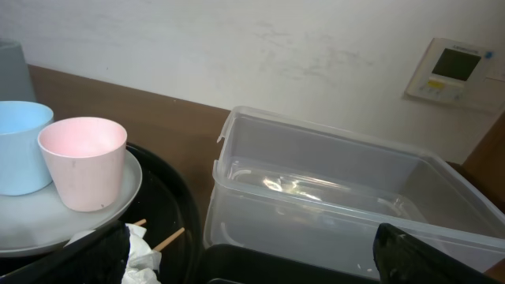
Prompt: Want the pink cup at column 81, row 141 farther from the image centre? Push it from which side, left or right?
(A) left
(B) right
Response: B

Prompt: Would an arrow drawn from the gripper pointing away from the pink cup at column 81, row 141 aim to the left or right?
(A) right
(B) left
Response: A

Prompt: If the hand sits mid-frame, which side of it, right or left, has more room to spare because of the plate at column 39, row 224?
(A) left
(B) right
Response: B

